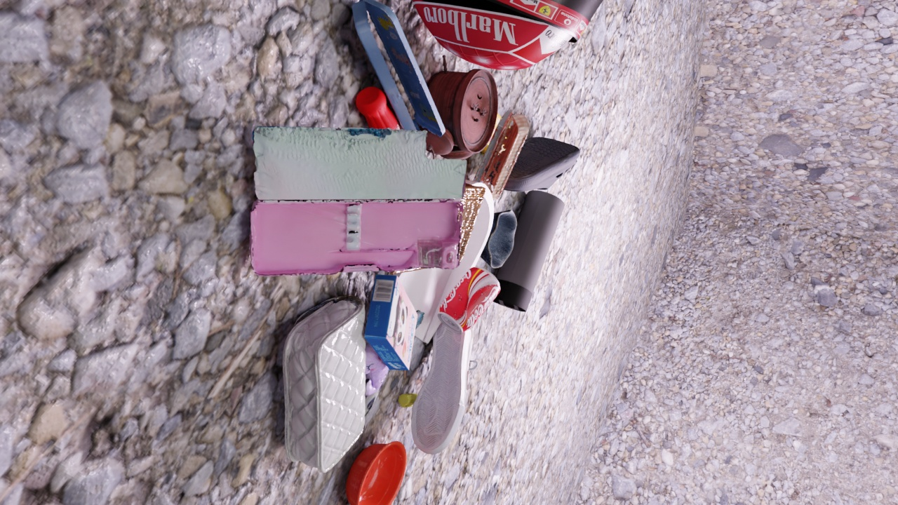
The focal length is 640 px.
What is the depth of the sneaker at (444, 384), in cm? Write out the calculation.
Opposite edges: (461, 328), (424, 452)
Real size parallel to the image plane ≈ 22.0 cm
Size in the image = √((461 - 424)² + (452 - 328)²) = 129 px
Distance = focal length × real size / size in the image = 640 × 22.0 / 129 = 109.1 cm
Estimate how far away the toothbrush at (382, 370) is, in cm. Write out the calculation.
Opposite edges: (422, 312), (366, 418)
Real size parallel to the image plane ≈ 18.3 cm
Size in the image = √((422 - 366)² + (418 - 312)²) = 120 px
Distance = focal length × real size / size in the image = 640 × 18.3 / 120 = 97.6 cm
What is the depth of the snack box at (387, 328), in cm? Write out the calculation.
Opposite edges: (397, 276), (383, 362)
Real size parallel to the image plane ≈ 12.0 cm
Size in the image = √((397 - 383)² + (362 - 276)²) = 87 px
Distance = focal length × real size / size in the image = 640 × 12.0 / 87 = 88.3 cm
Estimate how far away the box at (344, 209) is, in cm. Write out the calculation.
Opposite edges: (252, 208), (463, 209)
Real size parallel to the image plane ≈ 22.6 cm
Size in the image = √((463 - 252)² + (209 - 208)²) = 211 px
Distance = focal length × real size / size in the image = 640 × 22.6 / 211 = 68.5 cm
